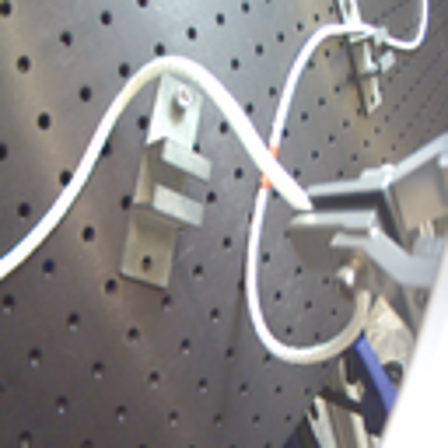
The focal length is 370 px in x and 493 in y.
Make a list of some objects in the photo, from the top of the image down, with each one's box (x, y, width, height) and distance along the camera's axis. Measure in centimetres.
metal clip bracket: [340, 0, 56, 116], 31.1 cm
metal clip bracket: [122, 77, 88, 210], 17.4 cm

